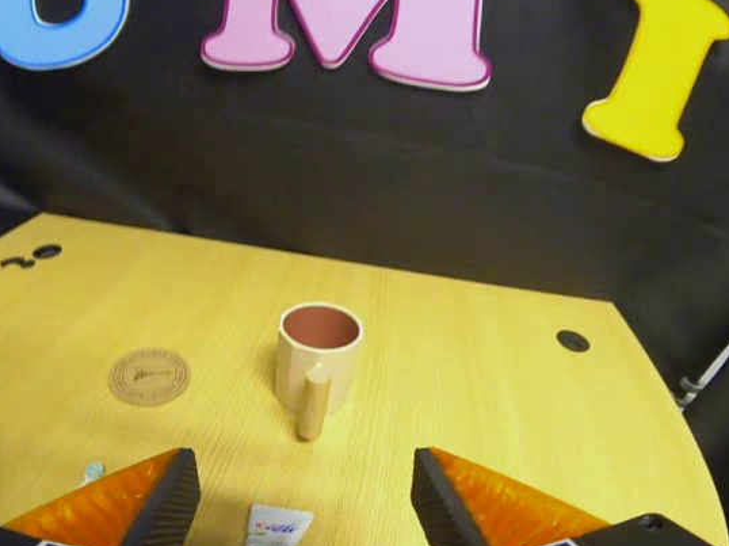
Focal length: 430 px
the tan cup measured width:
7 centimetres
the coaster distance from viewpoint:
43 centimetres
